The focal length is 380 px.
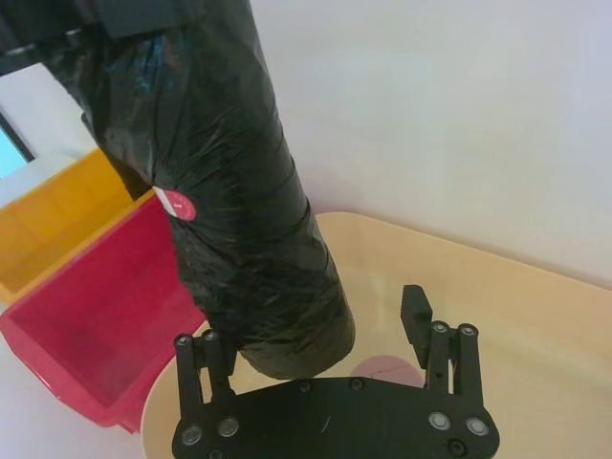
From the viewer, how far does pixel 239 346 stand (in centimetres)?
15.4

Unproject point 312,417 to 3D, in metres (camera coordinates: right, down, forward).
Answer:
(0.001, 0.053, 0.106)

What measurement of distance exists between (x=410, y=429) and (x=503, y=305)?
0.812 ft

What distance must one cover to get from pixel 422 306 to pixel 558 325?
0.660 ft

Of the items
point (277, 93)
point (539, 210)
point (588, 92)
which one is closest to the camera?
point (588, 92)

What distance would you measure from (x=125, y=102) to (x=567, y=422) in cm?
33.6

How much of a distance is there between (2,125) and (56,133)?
244mm

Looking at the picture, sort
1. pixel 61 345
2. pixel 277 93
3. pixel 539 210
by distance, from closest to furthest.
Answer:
pixel 539 210, pixel 277 93, pixel 61 345

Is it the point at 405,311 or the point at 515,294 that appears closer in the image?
the point at 405,311

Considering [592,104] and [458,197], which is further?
[458,197]

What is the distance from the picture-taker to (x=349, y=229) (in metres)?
0.36

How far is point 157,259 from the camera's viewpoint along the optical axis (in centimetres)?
45.0

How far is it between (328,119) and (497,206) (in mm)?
151

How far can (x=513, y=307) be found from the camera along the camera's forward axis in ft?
1.00

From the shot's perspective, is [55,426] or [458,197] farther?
[55,426]

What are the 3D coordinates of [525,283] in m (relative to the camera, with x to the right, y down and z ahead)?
(0.168, 0.042, 0.288)

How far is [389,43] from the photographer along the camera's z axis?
245 millimetres

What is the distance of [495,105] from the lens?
23.1 centimetres

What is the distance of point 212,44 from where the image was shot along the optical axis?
3.15 inches

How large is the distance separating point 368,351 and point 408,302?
18.8cm

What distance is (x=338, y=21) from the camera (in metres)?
0.26

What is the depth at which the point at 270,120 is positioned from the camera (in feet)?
0.33

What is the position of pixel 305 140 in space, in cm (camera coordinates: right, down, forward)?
(-0.2, -8.3, 35.1)
